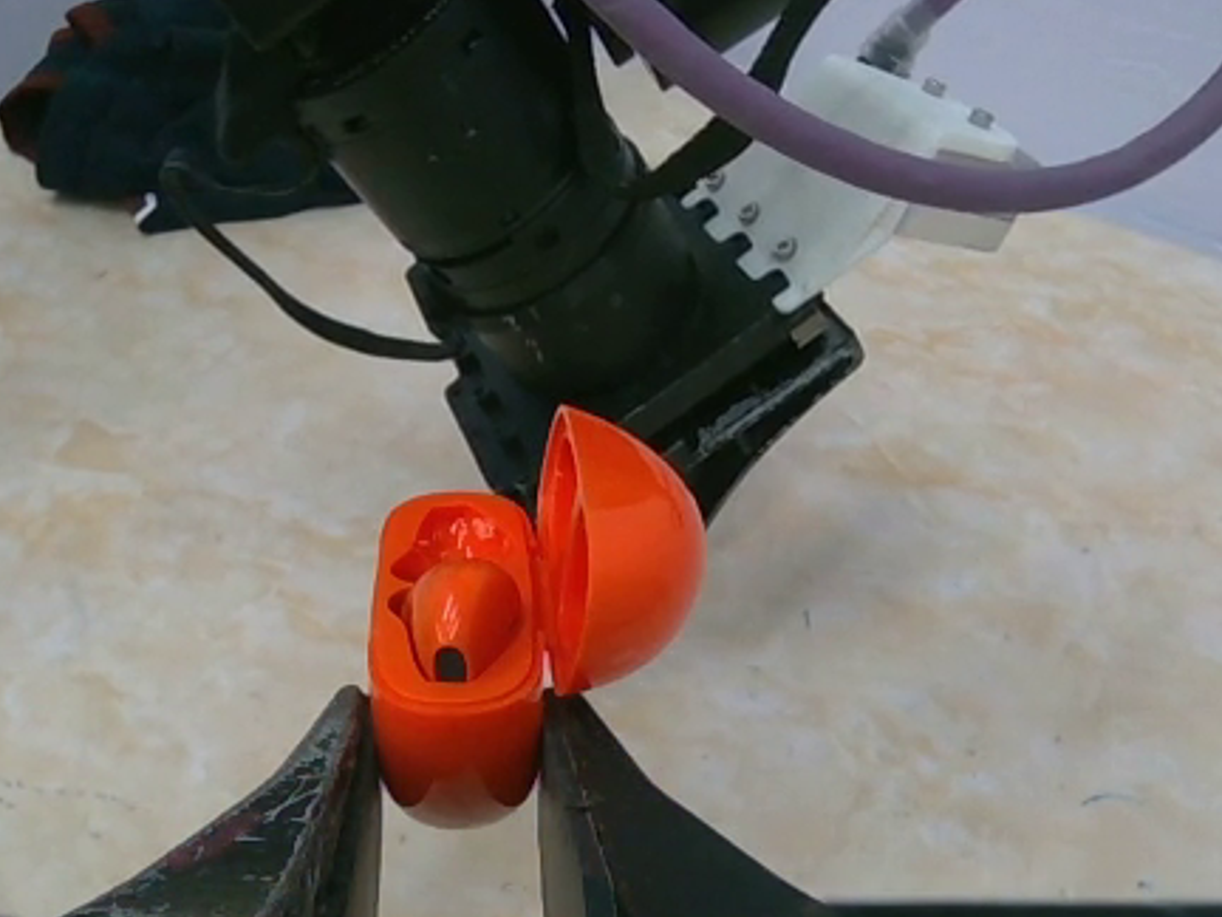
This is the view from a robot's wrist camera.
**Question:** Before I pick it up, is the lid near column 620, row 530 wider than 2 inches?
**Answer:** no

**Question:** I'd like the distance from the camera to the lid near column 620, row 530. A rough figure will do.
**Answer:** 5 inches

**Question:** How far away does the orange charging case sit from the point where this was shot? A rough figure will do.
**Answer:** 5 inches

